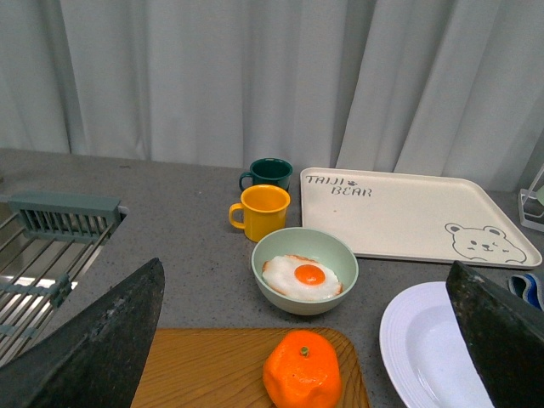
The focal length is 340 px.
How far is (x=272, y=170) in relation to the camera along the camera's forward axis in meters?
0.638

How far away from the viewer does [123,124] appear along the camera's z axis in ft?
2.359

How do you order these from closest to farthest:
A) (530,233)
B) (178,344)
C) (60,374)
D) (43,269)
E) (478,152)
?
(60,374) → (178,344) → (43,269) → (530,233) → (478,152)

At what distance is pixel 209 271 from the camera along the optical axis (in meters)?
0.483

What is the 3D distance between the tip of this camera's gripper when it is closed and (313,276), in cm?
35.7

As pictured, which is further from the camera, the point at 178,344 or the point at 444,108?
the point at 444,108

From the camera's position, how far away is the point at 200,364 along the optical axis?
0.351 m

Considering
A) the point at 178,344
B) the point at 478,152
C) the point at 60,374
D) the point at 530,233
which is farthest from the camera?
the point at 478,152

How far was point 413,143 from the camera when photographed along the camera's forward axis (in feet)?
2.273

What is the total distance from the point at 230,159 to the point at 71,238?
0.347 m

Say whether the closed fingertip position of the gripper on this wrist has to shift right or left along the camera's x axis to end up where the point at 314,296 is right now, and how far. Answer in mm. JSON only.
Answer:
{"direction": "right", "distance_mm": 44}

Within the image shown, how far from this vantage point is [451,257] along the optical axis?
537mm

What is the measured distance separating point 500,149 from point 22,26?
95.3cm

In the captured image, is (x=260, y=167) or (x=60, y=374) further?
(x=260, y=167)

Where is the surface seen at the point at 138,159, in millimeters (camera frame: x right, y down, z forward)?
(-305, -113, 773)

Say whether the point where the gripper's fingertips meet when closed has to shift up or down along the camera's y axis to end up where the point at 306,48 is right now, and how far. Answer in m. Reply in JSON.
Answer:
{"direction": "up", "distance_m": 0.313}

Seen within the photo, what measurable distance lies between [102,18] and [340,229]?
1.860 feet

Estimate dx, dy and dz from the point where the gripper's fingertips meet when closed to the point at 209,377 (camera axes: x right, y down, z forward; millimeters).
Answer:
(-73, 151, 237)

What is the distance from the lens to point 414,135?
68.2 cm

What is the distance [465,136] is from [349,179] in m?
0.245

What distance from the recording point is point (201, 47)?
626mm

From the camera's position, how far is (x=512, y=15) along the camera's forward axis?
561 millimetres

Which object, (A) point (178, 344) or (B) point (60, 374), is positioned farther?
(A) point (178, 344)

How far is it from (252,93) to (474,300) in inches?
25.55

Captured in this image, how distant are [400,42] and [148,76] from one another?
0.475 metres

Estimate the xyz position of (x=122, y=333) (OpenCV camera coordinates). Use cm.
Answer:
(-3.4, 2.8, 7.6)

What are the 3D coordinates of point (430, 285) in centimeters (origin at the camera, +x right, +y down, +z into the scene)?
(20.6, 9.9, 43.8)
